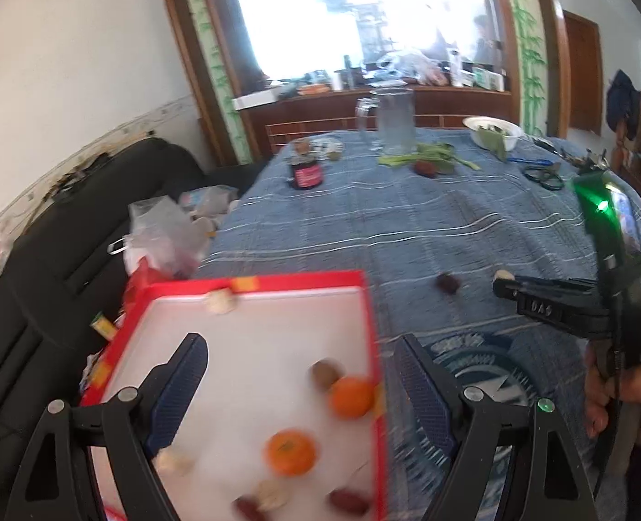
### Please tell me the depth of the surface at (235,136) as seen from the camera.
~1.404 m.

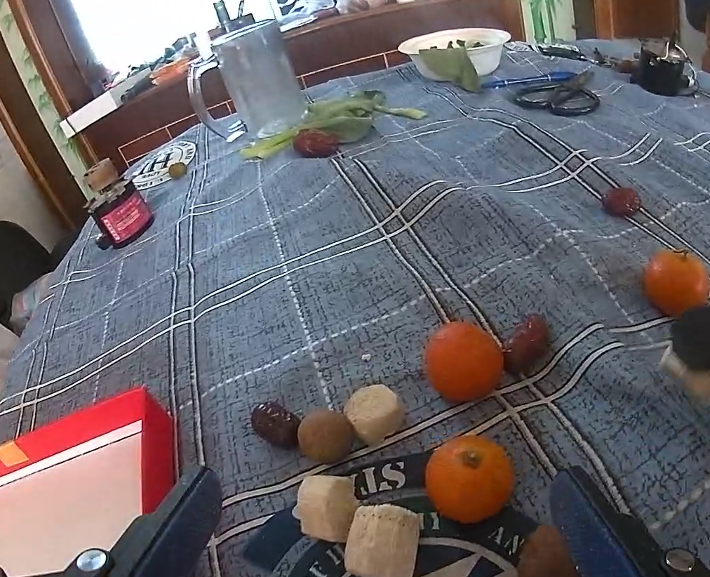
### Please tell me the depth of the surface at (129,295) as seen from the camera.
~0.325 m.

